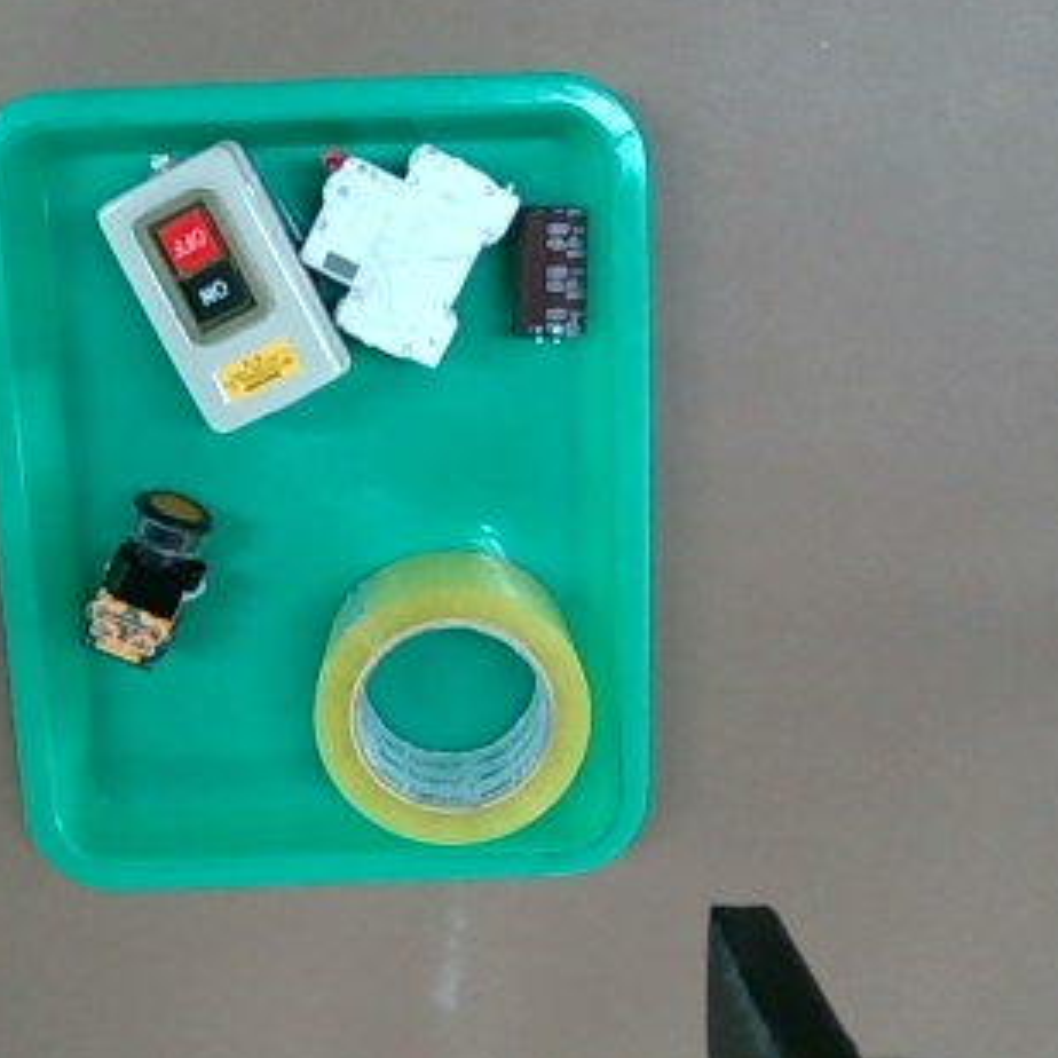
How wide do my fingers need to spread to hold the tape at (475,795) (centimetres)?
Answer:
10.8 cm, roughly.
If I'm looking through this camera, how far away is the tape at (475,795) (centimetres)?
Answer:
I'd say 54.8 cm.
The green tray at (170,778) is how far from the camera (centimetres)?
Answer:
Estimated at 58.8 cm.
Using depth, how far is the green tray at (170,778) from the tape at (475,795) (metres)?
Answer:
0.139 m
